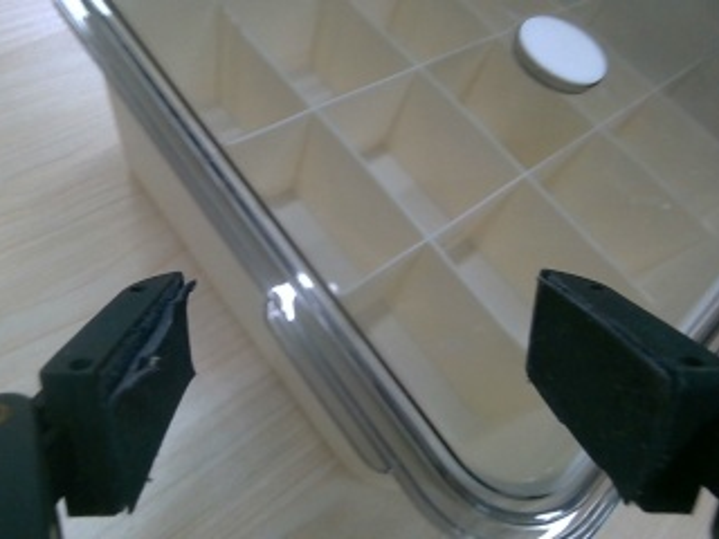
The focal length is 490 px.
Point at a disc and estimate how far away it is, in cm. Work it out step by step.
Position in the image: (560, 55)
Edges: (518, 30), (601, 80)
Size in the image = √((601 - 518)² + (80 - 30)²) = 97 px
True size ≈ 3.5 cm
Distance = focal length · true size / size in the image = 490 · 3.5 / 97 = 17.7 cm
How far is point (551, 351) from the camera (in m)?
0.09
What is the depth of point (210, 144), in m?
0.12
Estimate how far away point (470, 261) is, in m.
0.22
